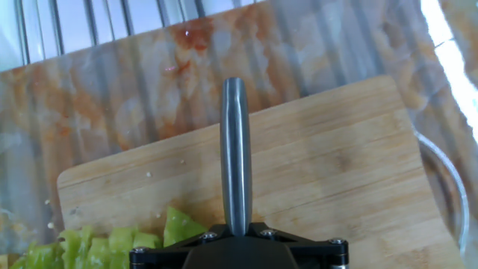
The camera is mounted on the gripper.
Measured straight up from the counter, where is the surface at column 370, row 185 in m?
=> About 0.015 m
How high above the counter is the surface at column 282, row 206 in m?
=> About 0.016 m
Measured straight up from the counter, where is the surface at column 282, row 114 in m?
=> About 0.016 m
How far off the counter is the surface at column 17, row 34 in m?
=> About 0.000 m
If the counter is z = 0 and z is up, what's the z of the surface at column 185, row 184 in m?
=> About 0.016 m
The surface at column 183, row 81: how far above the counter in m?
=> About 0.000 m
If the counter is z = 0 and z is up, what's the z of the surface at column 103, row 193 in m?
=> About 0.017 m
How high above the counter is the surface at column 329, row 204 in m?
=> About 0.016 m
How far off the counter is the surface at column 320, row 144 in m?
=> About 0.016 m
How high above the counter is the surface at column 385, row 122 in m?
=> About 0.016 m
